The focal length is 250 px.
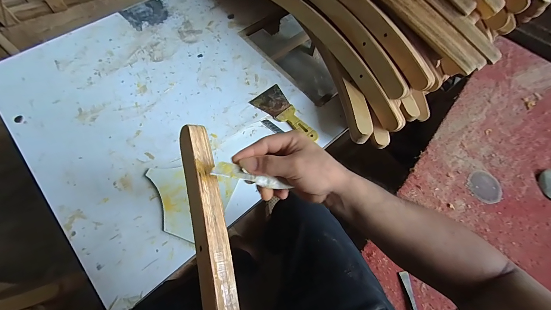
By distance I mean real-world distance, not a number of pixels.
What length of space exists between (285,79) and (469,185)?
1.969ft

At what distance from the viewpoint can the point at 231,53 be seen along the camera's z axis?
74.9 cm

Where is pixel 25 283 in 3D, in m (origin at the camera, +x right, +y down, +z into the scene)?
(-1.126, 0.579, 1.122)

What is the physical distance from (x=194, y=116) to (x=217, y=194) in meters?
0.42

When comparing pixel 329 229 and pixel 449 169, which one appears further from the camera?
pixel 449 169

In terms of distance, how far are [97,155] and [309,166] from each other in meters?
0.55

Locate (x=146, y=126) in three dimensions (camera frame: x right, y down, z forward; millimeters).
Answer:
(-325, -71, 626)

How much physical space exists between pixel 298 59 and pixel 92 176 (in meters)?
1.53

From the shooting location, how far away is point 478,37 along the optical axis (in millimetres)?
546

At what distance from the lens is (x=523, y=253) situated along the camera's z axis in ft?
2.12

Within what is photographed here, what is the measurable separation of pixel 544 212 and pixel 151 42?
1.23m

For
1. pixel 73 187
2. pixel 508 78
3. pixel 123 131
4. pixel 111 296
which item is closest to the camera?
pixel 111 296

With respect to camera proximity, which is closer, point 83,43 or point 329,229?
point 329,229

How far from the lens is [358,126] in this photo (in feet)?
1.89

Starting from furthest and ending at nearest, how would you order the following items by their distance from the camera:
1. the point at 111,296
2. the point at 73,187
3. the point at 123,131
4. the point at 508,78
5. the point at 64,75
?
the point at 508,78 > the point at 64,75 > the point at 123,131 > the point at 73,187 > the point at 111,296

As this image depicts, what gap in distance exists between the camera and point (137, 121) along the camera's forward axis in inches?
24.74

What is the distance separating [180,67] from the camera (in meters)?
0.71

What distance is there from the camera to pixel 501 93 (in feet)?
2.82

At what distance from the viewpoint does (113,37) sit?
74.8 centimetres

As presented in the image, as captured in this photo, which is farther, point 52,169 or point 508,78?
point 508,78

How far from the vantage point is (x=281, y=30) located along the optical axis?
1.76 meters

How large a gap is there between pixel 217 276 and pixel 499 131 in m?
0.96

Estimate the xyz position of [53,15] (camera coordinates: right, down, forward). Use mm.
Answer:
(-1623, -1016, 1816)
